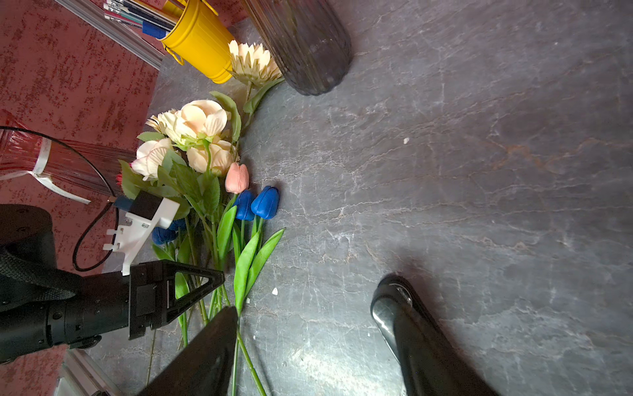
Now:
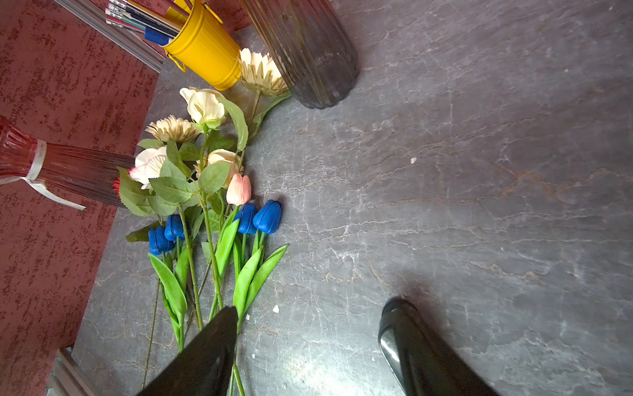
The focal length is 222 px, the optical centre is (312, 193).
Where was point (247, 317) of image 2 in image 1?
[248, 300]
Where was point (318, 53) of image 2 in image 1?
[312, 41]
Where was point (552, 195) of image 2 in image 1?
[542, 166]
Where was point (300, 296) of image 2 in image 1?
[298, 278]
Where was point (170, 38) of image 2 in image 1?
[167, 31]
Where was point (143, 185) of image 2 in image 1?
[145, 177]
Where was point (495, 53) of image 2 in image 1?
[485, 31]
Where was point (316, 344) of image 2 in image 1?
[314, 323]
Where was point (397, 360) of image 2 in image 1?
[388, 328]
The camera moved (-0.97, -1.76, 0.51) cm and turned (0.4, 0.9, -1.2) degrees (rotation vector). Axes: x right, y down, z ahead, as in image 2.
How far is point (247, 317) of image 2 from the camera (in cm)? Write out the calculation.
In image 1: (248, 300)
Lens distortion: small, but non-square pixels can throw off triangulation
Depth ≈ 30.7 cm
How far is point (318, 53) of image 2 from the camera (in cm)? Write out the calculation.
In image 1: (312, 41)
Lens distortion: small, but non-square pixels can throw off triangulation
Depth ≈ 24.7 cm
